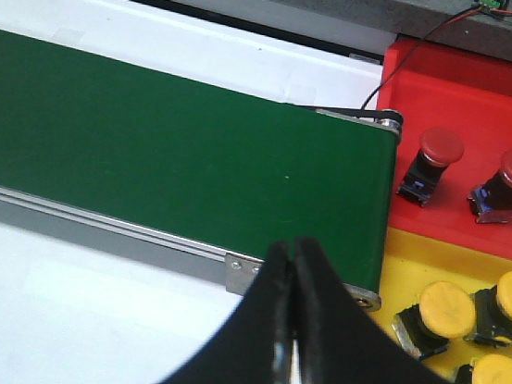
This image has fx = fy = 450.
Question: To push the red button seen at x=441, y=143 out of the shot without it ever being centred, should the camera turn right or left?
[A] right
[B] left
Answer: B

Question: For a loop over y counting up from 0 in top-left-origin pixel coordinates, which is reached first, the large-looking yellow round button seen at x=446, y=309 or the red button seen at x=441, y=143?
[A] the red button
[B] the large-looking yellow round button
Answer: A

